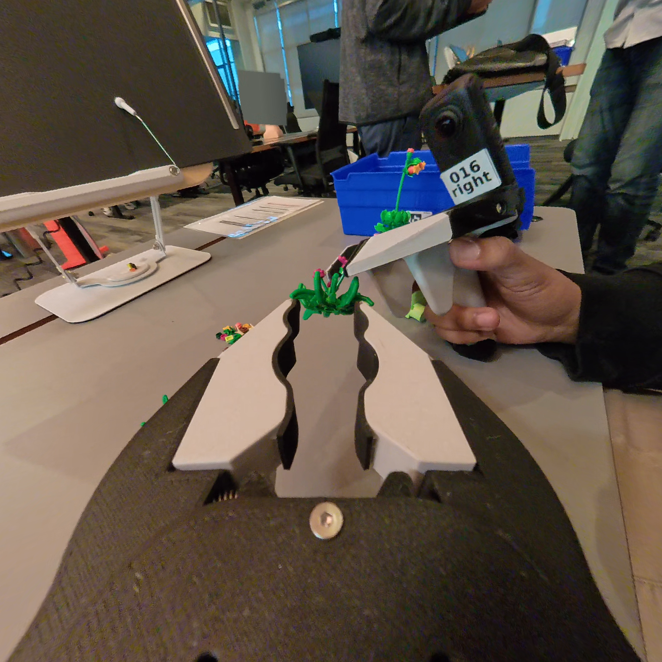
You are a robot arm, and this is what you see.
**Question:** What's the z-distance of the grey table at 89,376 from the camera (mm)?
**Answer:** 276 mm

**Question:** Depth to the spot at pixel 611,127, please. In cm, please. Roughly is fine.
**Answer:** 112 cm

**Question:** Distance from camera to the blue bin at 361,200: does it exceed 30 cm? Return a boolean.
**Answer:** true

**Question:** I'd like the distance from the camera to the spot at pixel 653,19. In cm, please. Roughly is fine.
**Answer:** 89 cm

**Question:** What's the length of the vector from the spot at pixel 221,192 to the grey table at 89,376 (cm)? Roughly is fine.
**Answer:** 504 cm

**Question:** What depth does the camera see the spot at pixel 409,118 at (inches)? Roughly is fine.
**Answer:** 38 in

